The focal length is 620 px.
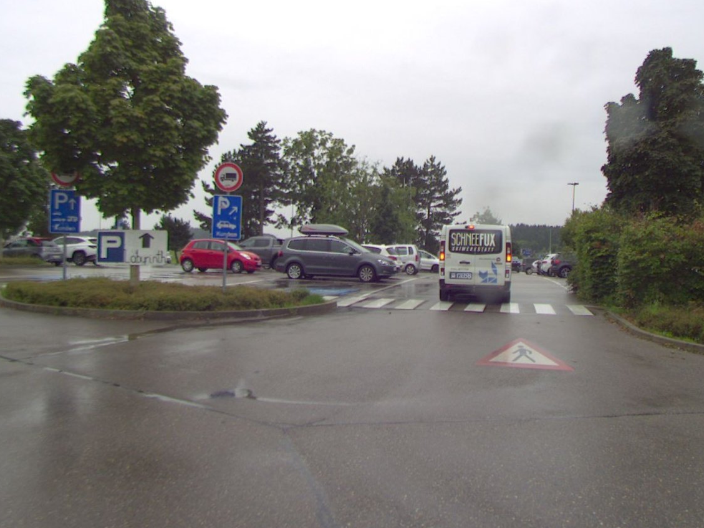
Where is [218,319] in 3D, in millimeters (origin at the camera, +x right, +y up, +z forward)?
(-2464, -982, 11552)

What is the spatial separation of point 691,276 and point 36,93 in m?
13.1

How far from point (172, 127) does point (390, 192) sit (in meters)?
45.6

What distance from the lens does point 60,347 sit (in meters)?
8.47

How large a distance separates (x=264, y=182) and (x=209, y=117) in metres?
53.2

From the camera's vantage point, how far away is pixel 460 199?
223 ft

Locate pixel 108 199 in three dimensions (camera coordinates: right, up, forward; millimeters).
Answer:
(-4960, 1283, 12736)

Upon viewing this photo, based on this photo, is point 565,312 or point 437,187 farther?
point 437,187

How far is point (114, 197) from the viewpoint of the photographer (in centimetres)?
1261

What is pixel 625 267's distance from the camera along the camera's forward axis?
485 inches

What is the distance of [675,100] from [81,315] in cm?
1634

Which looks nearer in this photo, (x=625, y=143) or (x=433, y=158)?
(x=625, y=143)

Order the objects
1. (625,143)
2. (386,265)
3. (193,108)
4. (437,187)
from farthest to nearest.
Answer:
(437,187), (386,265), (625,143), (193,108)

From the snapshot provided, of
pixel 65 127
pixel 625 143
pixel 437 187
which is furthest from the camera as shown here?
pixel 437 187

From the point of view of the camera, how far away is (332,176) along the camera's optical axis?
2669 inches

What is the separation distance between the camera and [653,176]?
17.7m

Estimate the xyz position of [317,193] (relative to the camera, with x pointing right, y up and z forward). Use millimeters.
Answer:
(-3658, 7239, 65726)

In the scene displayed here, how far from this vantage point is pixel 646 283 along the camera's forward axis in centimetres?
1206

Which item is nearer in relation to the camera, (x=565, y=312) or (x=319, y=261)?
(x=565, y=312)

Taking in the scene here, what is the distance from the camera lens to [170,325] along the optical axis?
1140 cm

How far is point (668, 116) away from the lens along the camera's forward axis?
1762 centimetres

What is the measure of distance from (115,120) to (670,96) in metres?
15.0

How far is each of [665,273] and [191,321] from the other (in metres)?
8.96
